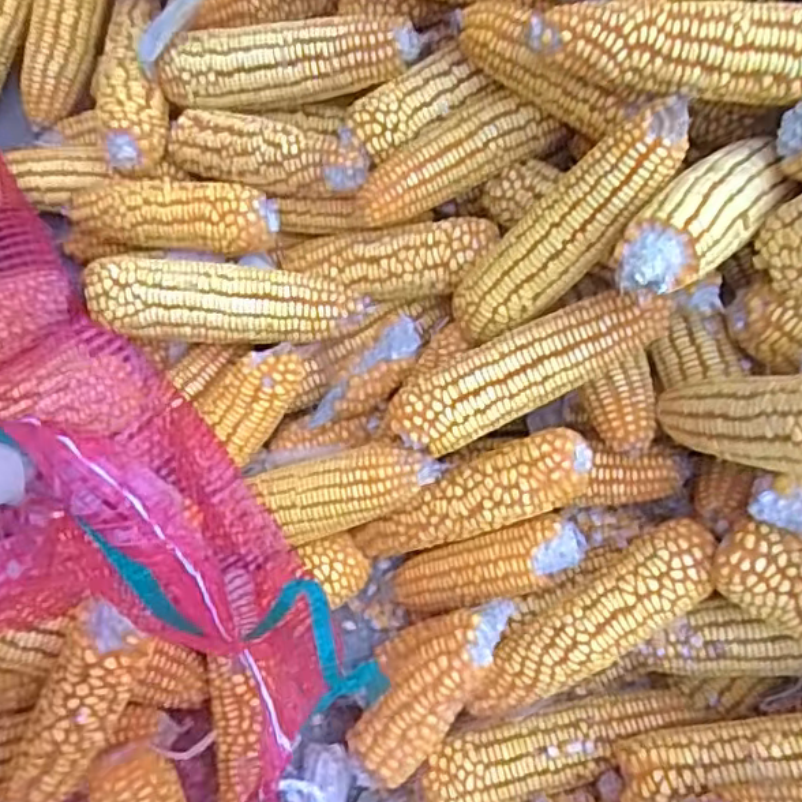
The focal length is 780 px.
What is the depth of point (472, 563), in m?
0.49
